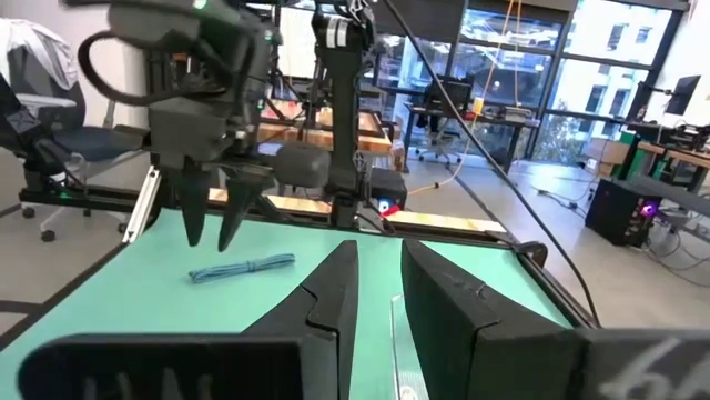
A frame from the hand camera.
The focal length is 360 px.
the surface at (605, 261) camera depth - 2.61 m
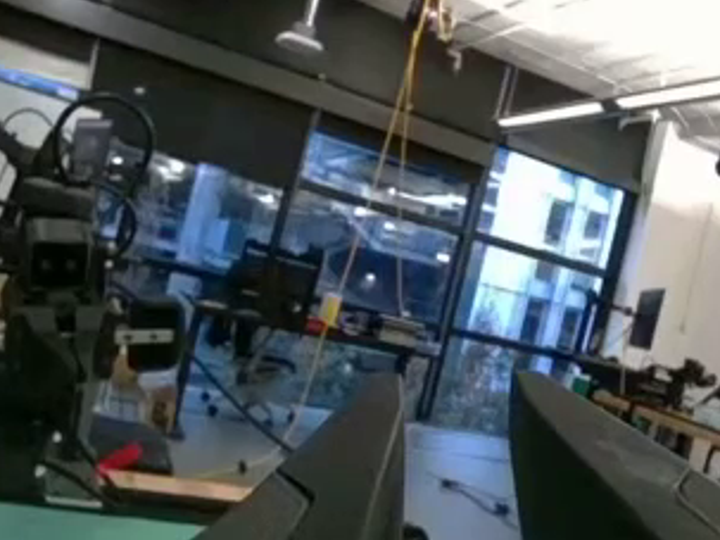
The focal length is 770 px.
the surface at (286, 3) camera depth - 4.60 m
